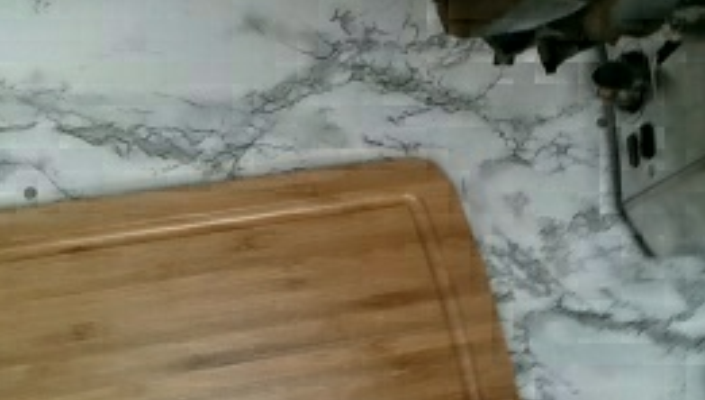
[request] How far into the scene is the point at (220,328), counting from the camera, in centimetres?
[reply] 38.9
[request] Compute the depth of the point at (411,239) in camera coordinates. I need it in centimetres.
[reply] 40.4
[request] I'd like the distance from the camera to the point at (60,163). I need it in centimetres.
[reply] 42.0
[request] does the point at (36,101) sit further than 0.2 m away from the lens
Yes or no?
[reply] yes
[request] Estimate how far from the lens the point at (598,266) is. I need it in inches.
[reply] 16.8
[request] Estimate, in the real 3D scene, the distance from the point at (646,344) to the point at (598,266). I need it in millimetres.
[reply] 46
